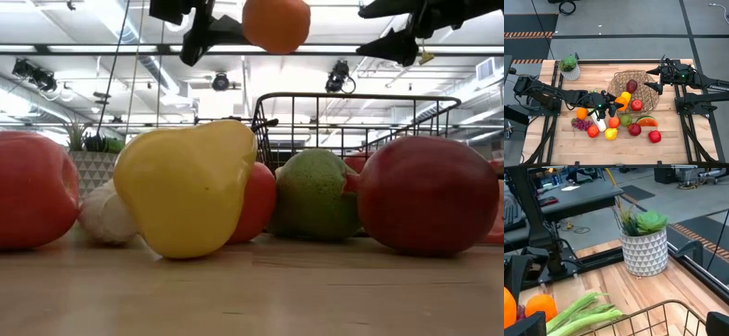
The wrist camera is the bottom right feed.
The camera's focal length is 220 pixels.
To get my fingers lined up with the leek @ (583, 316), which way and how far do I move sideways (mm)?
Left by 68 mm.
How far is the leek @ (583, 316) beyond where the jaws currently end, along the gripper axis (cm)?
35.8 cm.
